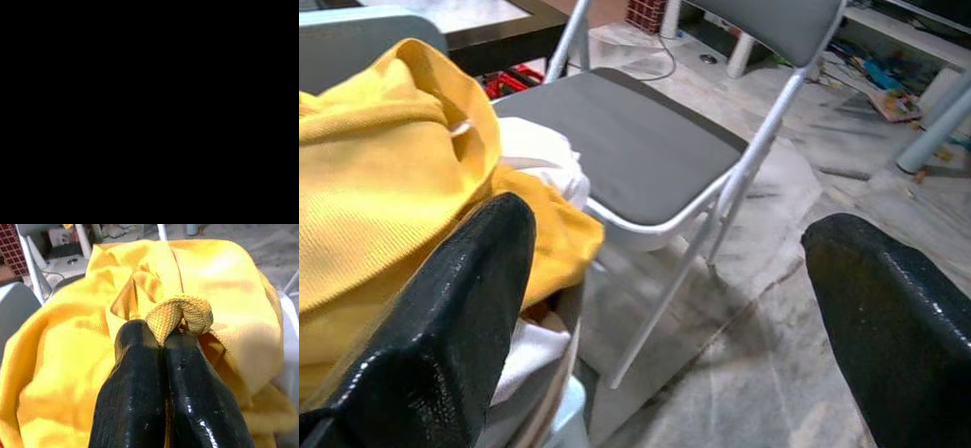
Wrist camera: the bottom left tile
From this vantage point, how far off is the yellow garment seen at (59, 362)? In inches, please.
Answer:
5.7 inches.
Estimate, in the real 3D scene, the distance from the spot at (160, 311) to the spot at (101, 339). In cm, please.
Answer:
7.4 centimetres.
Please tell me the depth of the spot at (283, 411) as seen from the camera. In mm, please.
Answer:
196 millimetres.
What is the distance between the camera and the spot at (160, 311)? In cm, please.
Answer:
8.3 centimetres.
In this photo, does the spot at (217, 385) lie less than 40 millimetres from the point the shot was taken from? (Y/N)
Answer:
N.
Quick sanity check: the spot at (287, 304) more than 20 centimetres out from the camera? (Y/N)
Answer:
Y.
